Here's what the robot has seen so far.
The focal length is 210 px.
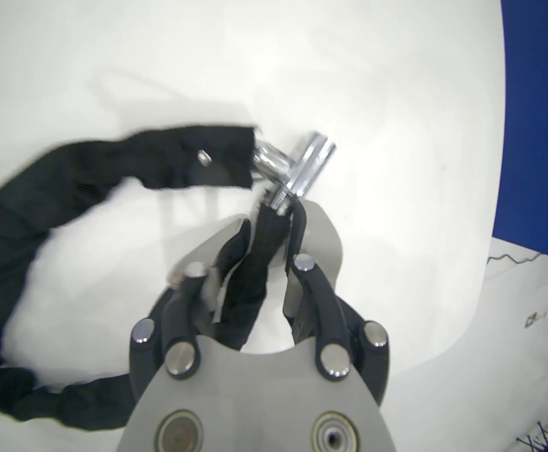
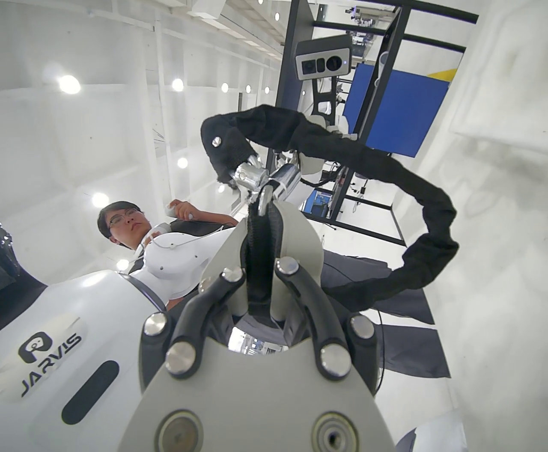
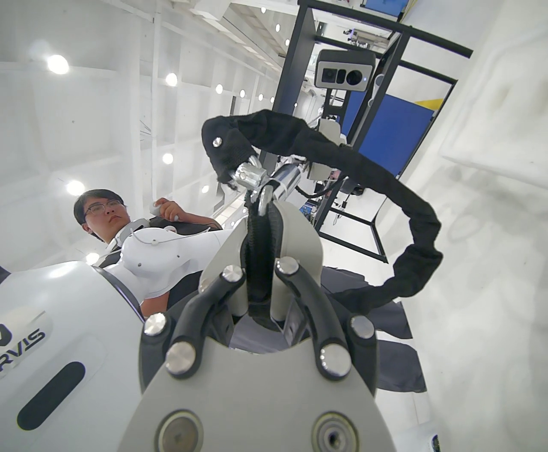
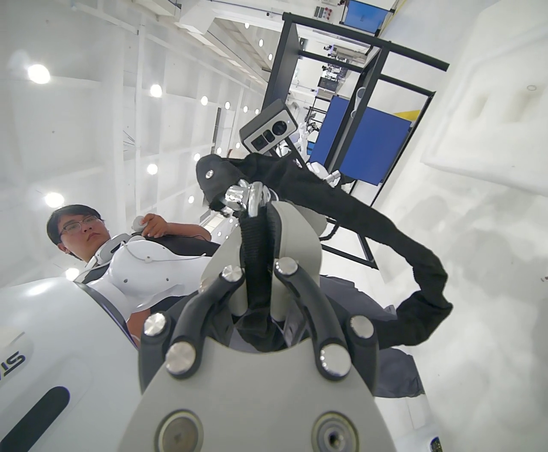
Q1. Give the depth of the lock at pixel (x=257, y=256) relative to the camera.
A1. 4.1 inches

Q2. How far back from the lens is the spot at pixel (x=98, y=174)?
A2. 138.3 inches

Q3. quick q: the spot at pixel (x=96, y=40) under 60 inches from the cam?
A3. no

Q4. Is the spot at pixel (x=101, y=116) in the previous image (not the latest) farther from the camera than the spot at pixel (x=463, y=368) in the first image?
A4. yes

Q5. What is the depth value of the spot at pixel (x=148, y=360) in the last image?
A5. 2.4 inches

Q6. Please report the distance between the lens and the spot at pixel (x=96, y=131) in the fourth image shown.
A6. 129.2 inches

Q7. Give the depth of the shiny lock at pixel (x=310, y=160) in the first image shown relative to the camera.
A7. 4.4 inches

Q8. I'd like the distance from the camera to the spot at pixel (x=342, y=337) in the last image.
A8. 2.4 inches

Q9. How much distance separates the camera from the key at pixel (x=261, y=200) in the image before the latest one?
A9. 4.7 inches

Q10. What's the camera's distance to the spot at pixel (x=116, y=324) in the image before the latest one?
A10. 9.9 inches

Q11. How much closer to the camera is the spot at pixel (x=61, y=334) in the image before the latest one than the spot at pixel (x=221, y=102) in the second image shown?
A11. 197.9 inches

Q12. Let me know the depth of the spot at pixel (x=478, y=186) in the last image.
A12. 11.6 inches

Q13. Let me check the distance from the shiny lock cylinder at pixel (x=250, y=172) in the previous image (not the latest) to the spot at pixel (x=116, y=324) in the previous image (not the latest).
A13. 10.8 inches

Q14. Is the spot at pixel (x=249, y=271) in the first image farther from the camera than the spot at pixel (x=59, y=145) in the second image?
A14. no

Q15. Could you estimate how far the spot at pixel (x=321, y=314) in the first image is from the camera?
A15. 2.6 inches

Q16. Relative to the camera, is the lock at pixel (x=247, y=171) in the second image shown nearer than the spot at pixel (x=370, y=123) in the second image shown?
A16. yes

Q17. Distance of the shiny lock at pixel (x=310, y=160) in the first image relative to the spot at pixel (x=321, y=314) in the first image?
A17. 3.0 inches

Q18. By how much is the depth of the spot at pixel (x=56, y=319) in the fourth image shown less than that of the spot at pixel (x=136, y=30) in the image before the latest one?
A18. 115.6 inches

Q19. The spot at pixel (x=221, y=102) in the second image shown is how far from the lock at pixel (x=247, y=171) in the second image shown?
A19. 236.9 inches

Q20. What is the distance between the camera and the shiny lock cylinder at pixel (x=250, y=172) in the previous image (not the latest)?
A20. 4.8 inches

